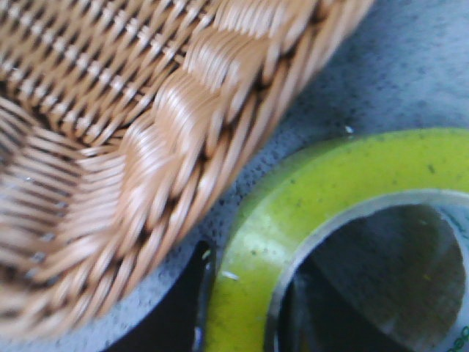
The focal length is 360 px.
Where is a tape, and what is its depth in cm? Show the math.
Pixel: (339, 181)
Endpoints: (208, 308), (450, 129)
Apparent span = sqrt((450 - 208)^2 + (308 - 129)^2) = 301 px
Actual span ≈ 7.3 cm
Depth = focal length * actual span / apparent span = 360 * 7.3 / 301 = 8.7 cm
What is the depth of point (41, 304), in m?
0.087
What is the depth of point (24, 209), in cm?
11.0
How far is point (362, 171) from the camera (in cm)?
8.6
